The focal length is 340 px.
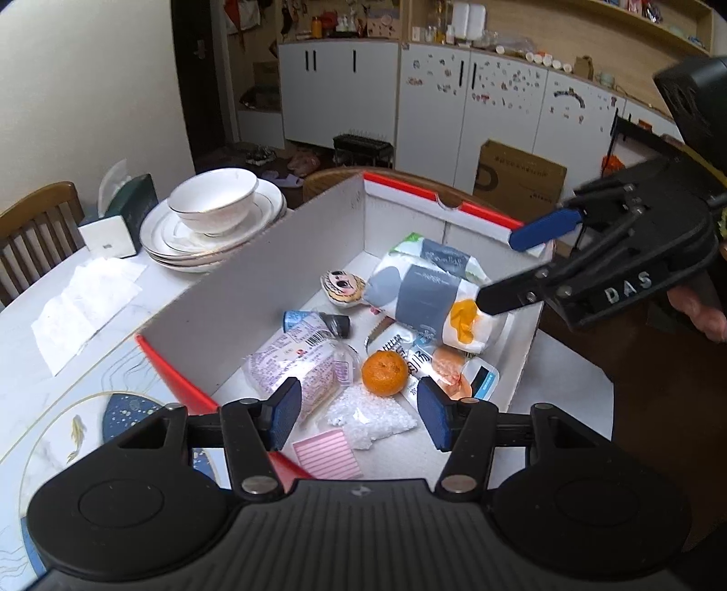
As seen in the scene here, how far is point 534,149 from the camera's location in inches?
56.82

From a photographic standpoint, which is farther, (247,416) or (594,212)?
(594,212)

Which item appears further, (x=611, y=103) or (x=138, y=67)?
(x=611, y=103)

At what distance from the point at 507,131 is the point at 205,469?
183.5 cm

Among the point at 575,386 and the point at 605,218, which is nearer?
the point at 605,218

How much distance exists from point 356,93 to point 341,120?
239 mm

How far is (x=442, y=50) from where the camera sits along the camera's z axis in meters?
1.401

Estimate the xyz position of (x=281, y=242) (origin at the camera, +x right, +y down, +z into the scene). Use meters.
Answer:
(-0.068, -0.052, 0.288)

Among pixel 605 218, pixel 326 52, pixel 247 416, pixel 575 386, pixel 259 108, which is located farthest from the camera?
pixel 259 108

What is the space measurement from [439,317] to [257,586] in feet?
0.774

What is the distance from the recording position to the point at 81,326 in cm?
32.4

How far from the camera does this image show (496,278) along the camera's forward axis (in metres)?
0.335

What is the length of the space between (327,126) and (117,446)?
96.02 inches

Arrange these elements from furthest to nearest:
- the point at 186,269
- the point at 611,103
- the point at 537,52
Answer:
the point at 537,52, the point at 611,103, the point at 186,269

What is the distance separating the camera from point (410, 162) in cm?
196.0

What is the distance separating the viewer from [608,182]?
0.170 m

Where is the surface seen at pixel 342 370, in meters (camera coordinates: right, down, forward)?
(-0.014, 0.054, 0.266)

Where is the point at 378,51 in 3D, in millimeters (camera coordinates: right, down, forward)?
(110, -1461, 1593)

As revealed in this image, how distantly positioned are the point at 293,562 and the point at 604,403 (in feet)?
1.147

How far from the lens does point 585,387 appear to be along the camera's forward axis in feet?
0.932

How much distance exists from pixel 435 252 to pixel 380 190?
0.128 meters

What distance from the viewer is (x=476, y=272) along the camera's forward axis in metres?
0.243

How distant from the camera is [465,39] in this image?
1459mm
